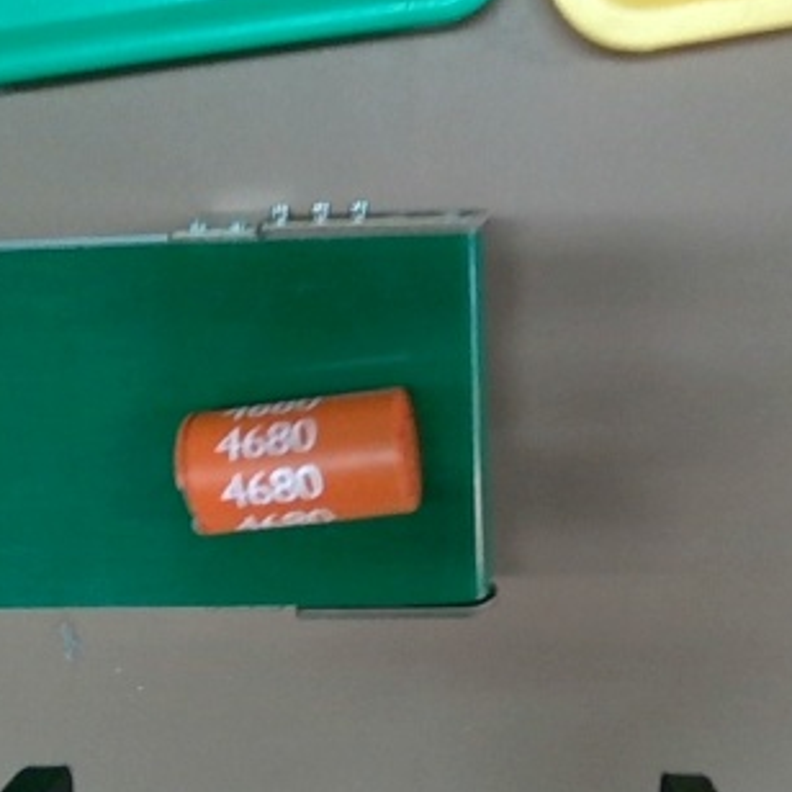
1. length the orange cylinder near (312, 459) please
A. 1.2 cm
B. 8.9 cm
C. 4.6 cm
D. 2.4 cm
B
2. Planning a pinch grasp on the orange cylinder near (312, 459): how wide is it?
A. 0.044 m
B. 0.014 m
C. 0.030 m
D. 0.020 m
A
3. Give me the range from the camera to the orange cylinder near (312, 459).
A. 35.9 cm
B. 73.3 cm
A
